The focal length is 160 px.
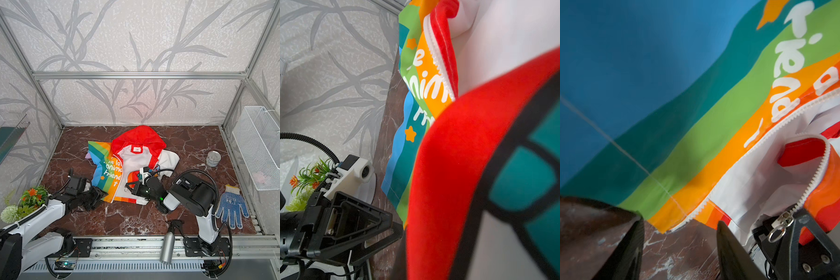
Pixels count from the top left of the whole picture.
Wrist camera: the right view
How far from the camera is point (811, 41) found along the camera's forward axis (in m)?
0.108

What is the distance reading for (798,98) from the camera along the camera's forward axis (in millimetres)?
150

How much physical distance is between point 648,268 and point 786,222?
13.5cm

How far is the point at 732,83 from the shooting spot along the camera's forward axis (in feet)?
0.322

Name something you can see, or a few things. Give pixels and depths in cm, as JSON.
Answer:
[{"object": "slider", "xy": [785, 216], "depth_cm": 16.3}]

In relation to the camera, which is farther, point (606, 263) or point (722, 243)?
point (722, 243)

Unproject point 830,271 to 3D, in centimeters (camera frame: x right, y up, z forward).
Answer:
(13.0, -12.5, 17.9)

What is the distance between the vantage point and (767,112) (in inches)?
5.41

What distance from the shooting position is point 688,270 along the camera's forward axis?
0.209 m

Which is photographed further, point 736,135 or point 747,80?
point 736,135

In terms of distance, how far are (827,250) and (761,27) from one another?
206mm

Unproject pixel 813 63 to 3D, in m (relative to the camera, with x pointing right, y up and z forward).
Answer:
(0.081, 0.052, 0.125)

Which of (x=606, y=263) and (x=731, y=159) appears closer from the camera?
(x=606, y=263)

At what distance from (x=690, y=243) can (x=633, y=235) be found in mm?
119

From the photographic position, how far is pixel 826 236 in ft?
0.567

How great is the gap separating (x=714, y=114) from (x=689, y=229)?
0.116 m

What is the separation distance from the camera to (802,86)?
142 millimetres

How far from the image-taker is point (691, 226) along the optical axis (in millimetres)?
157
